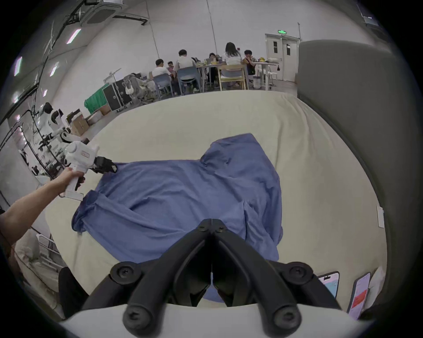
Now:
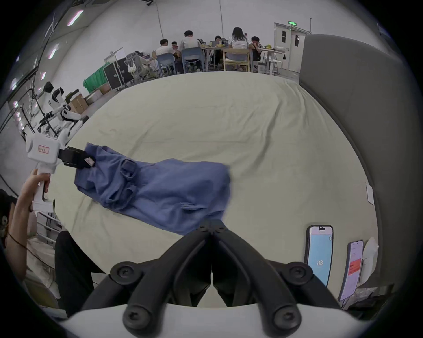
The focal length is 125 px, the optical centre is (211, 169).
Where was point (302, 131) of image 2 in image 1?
[309, 159]
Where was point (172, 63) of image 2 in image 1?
[169, 84]
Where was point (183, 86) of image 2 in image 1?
[177, 112]
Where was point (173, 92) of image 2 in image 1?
[167, 120]
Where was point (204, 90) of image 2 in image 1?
[199, 116]
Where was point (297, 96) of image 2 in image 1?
[299, 113]
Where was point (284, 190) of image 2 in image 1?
[290, 242]
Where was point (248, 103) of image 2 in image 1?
[246, 131]
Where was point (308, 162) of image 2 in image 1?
[318, 201]
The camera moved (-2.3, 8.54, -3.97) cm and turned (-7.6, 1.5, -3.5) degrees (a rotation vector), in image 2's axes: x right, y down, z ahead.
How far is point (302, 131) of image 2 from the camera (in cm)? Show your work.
Match in image 1: (309, 159)
Lens distortion: too large to triangulate
Depth by eye ~ 37.3 cm
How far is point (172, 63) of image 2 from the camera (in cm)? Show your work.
Match in image 1: (169, 84)
Lens distortion: too large to triangulate
Depth by eye ~ 240.5 cm
